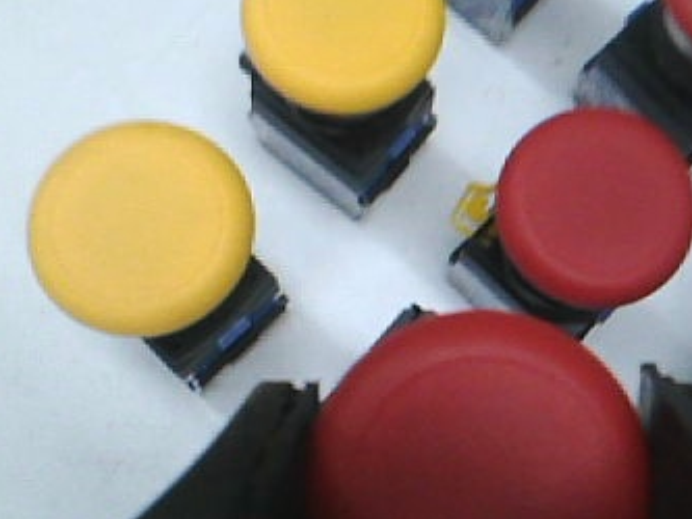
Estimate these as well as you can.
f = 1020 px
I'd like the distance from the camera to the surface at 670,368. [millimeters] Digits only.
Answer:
254
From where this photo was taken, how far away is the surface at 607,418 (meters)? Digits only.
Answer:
0.112
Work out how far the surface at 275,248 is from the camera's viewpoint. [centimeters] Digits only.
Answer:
26.2
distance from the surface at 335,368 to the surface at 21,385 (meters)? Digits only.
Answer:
0.073
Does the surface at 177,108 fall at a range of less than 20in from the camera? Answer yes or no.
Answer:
Yes.
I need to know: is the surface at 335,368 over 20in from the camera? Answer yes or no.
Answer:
No.
